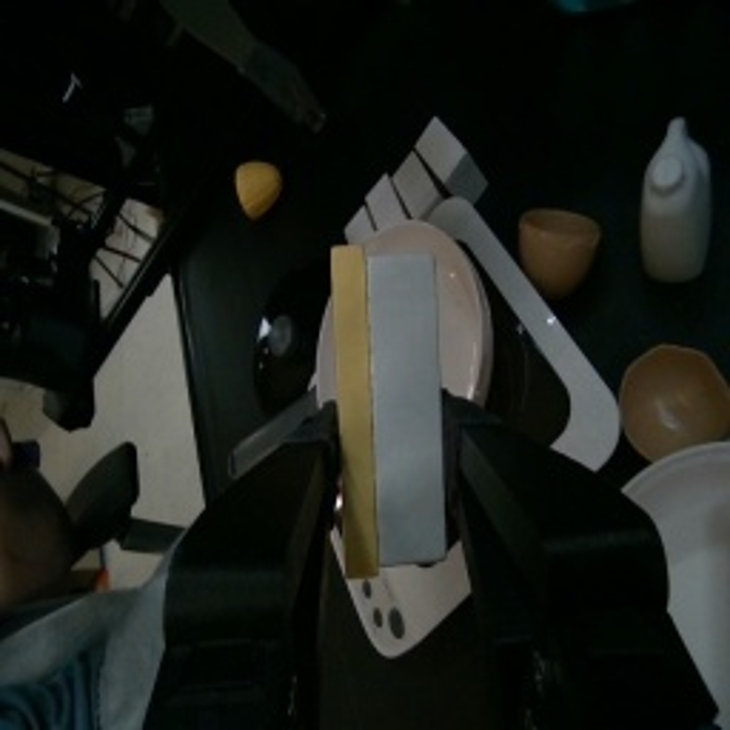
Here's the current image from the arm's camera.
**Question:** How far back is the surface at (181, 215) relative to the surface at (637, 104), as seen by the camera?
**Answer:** 10.6 inches

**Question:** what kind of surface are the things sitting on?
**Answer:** a dark black tabletop

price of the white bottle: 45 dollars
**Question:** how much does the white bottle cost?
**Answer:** 45 dollars

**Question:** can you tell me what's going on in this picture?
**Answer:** a black gripper is holding a yellow and grey block over a plate on a dark table, with brown bowls, a white bottle and other items around it.

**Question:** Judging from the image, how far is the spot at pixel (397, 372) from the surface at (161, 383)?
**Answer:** 73.5 inches

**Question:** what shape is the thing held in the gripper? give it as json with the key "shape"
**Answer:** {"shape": "rectangular block"}

